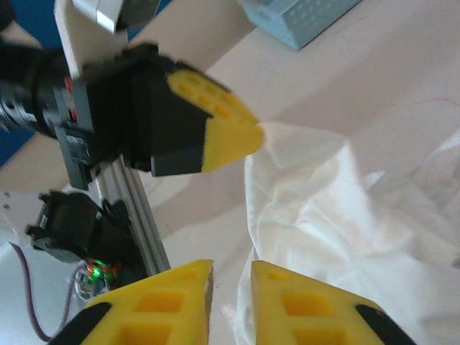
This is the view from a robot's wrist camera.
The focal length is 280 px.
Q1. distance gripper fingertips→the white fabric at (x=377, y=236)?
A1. 4 in.

